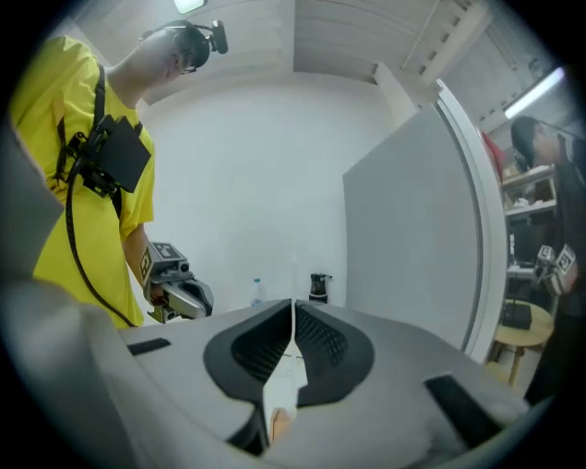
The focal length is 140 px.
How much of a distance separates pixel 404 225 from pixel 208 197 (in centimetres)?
88.7

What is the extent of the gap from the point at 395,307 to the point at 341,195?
594mm

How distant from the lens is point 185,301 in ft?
0.59

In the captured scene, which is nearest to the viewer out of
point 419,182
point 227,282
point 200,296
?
point 200,296

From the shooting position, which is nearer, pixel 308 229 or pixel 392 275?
pixel 392 275

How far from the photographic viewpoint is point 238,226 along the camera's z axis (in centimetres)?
69.4

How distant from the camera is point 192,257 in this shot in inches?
26.34

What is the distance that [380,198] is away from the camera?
0.41 meters

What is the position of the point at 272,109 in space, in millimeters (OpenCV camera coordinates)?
(-142, -868, 766)

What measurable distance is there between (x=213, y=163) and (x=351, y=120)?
975 millimetres

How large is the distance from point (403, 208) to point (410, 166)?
11.7 centimetres

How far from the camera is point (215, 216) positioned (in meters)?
0.69

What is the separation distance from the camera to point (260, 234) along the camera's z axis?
69.7 cm

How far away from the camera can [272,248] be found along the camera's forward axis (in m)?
0.69

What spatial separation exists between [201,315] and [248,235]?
0.53 meters

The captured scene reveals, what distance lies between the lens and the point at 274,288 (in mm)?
682

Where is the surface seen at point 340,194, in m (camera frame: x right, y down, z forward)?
(0.266, -0.223, 0.733)

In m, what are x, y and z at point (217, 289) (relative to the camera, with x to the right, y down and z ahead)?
(-0.403, 0.294, 0.665)

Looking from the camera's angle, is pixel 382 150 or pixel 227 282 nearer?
pixel 382 150

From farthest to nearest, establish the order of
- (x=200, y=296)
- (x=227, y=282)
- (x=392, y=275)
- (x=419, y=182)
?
(x=227, y=282)
(x=392, y=275)
(x=419, y=182)
(x=200, y=296)

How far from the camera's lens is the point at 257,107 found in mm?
764

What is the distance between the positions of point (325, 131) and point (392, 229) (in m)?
0.77
